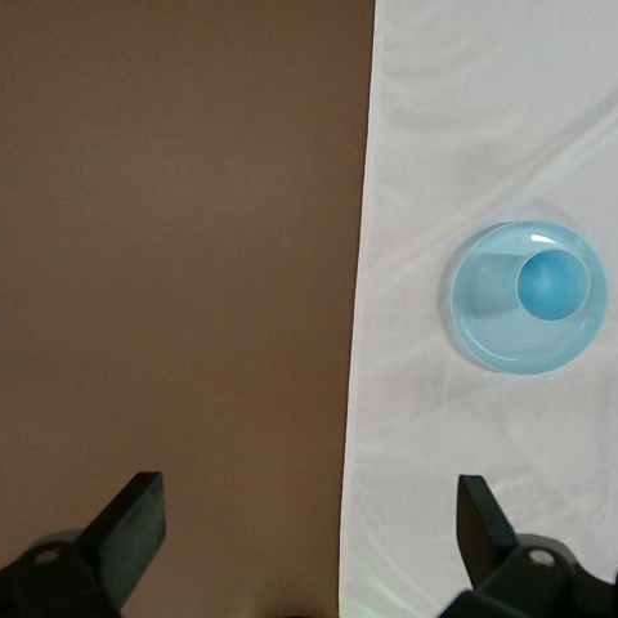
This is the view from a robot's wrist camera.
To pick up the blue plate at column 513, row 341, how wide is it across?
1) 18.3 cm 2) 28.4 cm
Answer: 1
